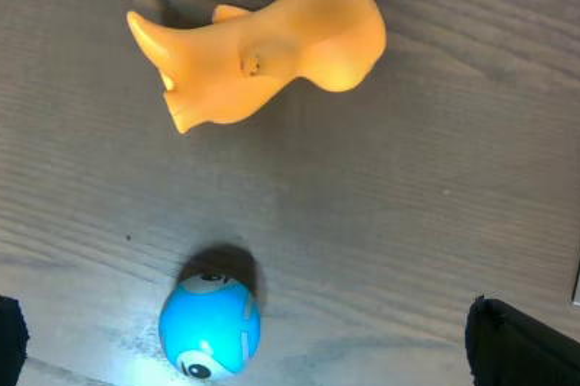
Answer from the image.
Relative to the fingertips, is the yellow toy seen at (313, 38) or the blue ball nearer?
blue ball
